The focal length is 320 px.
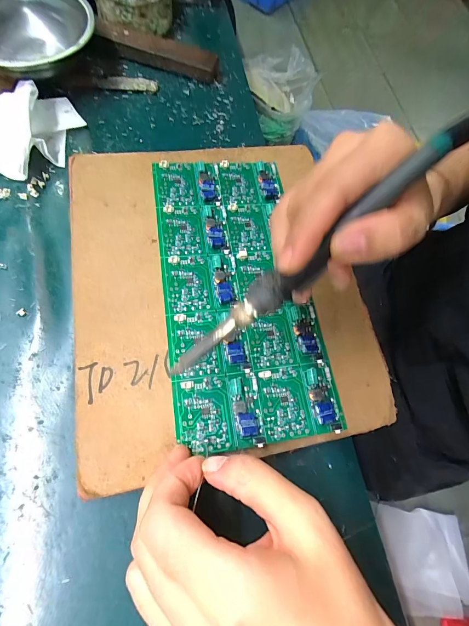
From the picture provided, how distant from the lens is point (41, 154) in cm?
28.1

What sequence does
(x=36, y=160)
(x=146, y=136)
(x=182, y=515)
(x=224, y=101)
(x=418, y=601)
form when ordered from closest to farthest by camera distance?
1. (x=182, y=515)
2. (x=36, y=160)
3. (x=146, y=136)
4. (x=224, y=101)
5. (x=418, y=601)

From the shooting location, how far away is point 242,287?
0.768 ft

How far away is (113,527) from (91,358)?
10.1 cm

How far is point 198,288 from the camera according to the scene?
0.229 m

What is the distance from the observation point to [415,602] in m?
0.857

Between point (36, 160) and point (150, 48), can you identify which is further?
point (150, 48)

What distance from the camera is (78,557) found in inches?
7.20

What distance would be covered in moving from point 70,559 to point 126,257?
0.190 m

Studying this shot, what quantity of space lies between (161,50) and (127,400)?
36.8 centimetres

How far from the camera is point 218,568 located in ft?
0.375

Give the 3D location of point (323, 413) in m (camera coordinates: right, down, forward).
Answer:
(0.055, 0.063, 0.202)

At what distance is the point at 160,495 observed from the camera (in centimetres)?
14.0

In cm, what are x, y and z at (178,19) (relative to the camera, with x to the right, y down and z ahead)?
(-7.2, -37.5, 41.4)

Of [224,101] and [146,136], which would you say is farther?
[224,101]

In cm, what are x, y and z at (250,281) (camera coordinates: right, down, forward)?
(1.2, -2.3, 23.8)

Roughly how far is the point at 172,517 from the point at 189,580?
0.070 feet

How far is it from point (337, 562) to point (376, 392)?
12.2 centimetres

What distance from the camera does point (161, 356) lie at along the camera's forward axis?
0.218 m

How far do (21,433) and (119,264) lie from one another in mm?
127

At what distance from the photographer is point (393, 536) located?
0.883 meters

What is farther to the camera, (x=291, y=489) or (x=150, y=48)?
(x=150, y=48)

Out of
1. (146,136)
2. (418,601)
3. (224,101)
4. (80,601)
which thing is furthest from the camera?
(418,601)
